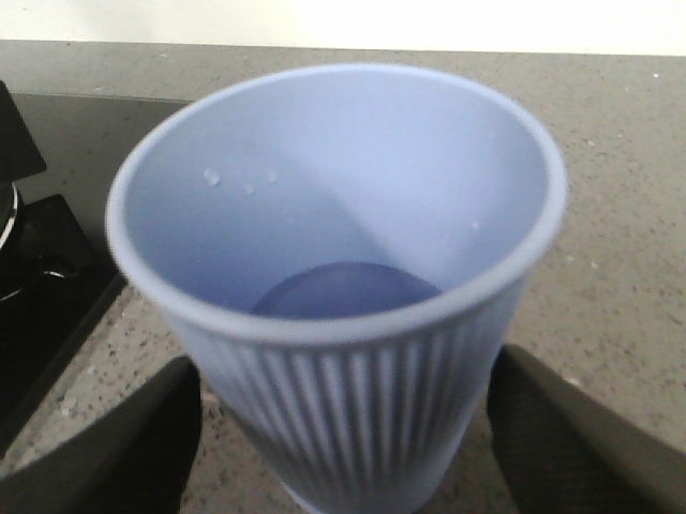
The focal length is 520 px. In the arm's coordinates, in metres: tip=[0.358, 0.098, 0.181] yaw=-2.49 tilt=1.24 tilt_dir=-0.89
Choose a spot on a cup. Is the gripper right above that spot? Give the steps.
Cup: pixel (375, 176)
Where the gripper would land: (367, 504)
Gap right in the picture ≈ 0.010 m
Gap up in the picture ≈ 0.039 m
Picture right, in the arm's axes = (cos(yaw), sin(yaw)) = (cos(-2.49), sin(-2.49)) = (-0.795, -0.606)
Picture up, in the arm's axes = (-sin(yaw), cos(yaw)) = (0.606, -0.795)
Move = gap right × picture right + gap up × picture up = 0.010 × (-0.795, -0.606) + 0.039 × (0.606, -0.795) = (0.016, -0.037) m
Goal = tip + move = (0.358, 0.098) + (0.016, -0.037) = (0.374, 0.061) m
Length of the move = √(0.016² + (-0.037)²) = 0.040 m
Lined up (within 0.02 m)? 0.040 ≥ 0.02, so no
